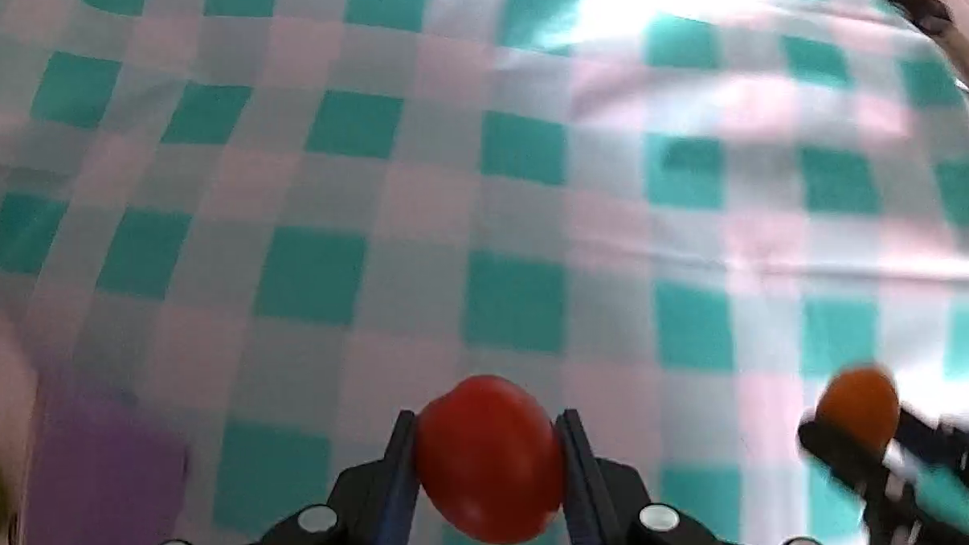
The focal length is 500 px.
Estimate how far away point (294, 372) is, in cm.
23.4
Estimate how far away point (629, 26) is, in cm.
31.8
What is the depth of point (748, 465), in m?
0.252
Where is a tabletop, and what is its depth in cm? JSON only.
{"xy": [493, 114], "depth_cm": 32.1}
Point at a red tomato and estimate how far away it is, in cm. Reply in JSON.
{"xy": [488, 469], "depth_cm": 10.1}
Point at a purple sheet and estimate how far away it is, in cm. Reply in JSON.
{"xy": [91, 499], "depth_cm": 18.1}
